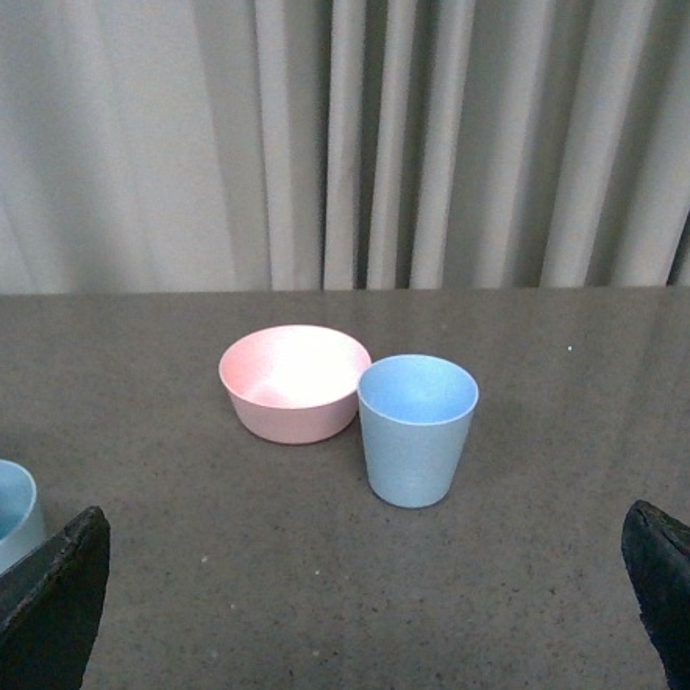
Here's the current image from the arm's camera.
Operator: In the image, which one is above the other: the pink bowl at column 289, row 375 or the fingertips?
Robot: the pink bowl at column 289, row 375
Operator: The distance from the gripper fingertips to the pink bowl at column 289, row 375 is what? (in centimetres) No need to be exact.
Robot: 45 cm
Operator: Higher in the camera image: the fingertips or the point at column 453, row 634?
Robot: the fingertips
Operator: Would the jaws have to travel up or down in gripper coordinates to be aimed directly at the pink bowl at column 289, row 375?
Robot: down
